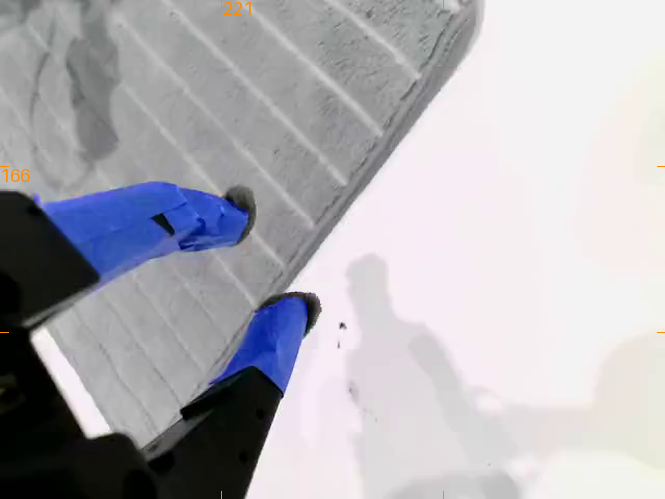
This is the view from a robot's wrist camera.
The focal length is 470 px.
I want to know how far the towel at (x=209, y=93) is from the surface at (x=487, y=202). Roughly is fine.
156 mm
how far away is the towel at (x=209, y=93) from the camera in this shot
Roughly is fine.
249 mm
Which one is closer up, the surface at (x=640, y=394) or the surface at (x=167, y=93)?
the surface at (x=640, y=394)
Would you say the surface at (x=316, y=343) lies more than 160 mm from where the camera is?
yes
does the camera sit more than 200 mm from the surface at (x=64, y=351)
yes
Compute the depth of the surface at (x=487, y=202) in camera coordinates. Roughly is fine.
183 mm
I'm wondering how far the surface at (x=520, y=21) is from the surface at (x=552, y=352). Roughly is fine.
124 mm
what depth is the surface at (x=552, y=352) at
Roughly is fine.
170 mm
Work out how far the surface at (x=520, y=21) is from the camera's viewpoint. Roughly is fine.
179 mm
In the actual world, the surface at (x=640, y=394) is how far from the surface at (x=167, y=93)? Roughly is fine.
262 mm
